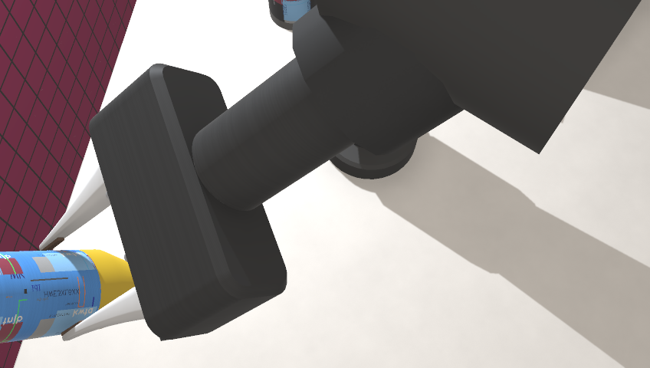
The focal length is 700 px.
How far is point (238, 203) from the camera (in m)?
0.313
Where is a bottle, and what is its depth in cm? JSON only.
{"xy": [56, 290], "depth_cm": 37.4}
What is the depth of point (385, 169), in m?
0.815
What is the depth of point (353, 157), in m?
0.812
